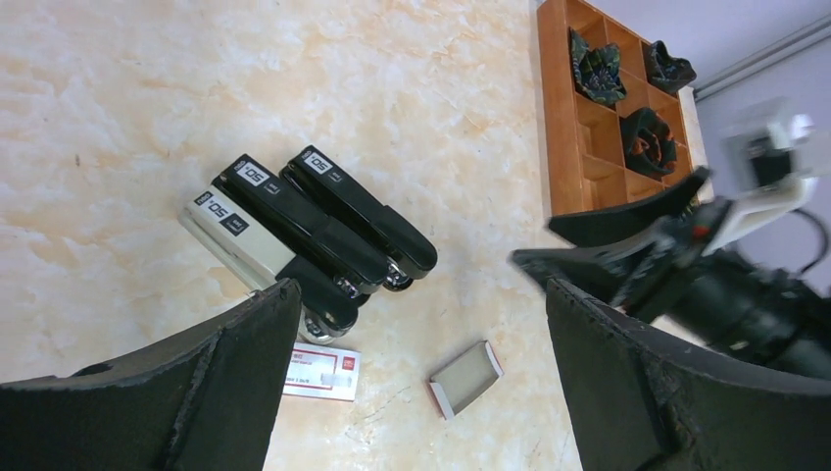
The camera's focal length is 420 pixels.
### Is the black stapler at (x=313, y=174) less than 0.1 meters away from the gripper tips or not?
No.

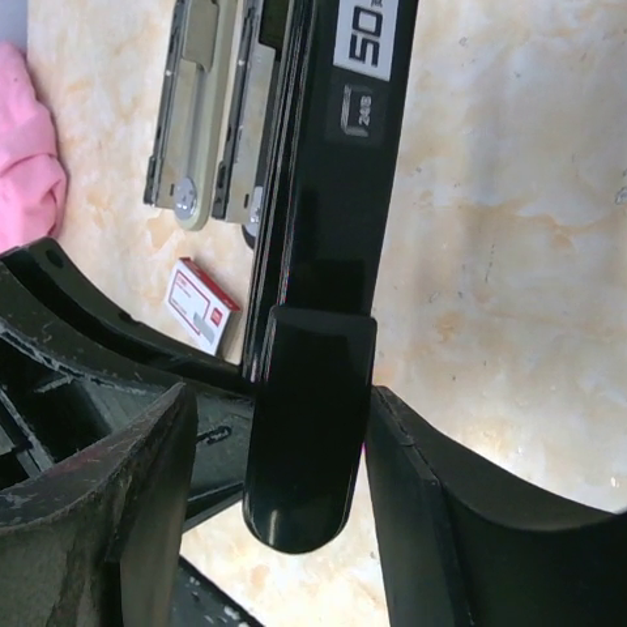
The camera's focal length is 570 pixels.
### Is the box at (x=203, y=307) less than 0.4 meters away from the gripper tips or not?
Yes.

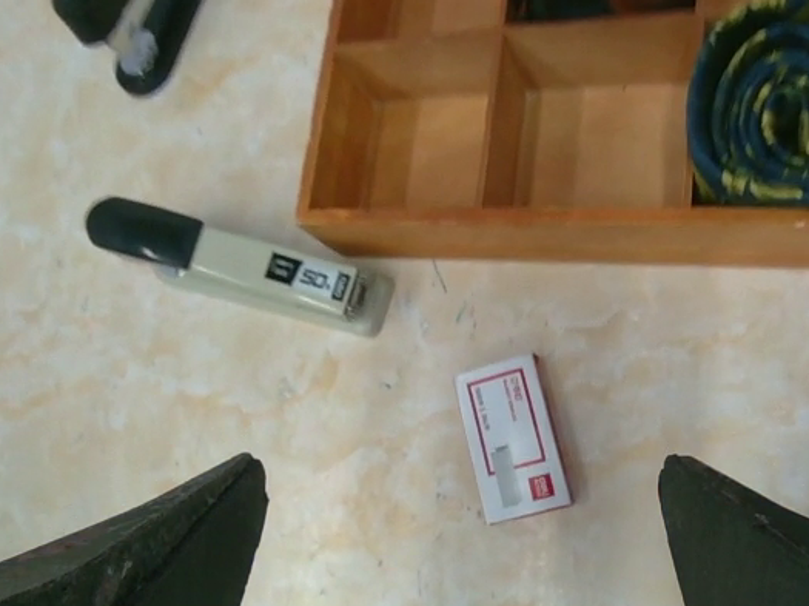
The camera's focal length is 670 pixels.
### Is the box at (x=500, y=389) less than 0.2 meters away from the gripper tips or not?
Yes.

